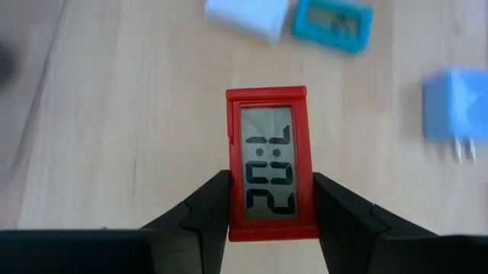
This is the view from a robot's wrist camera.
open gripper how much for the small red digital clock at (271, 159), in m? 0.033
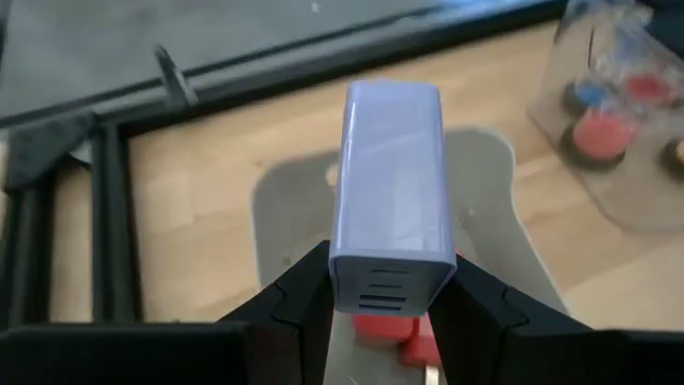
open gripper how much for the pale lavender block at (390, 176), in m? 0.025
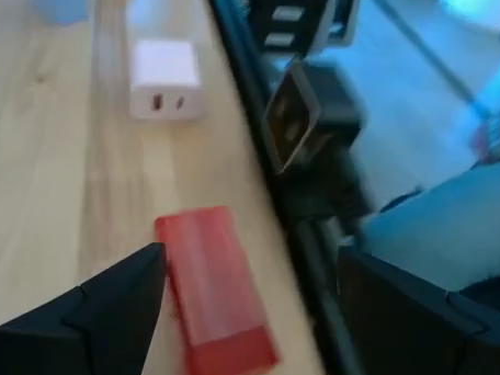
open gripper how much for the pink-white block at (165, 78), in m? 0.039
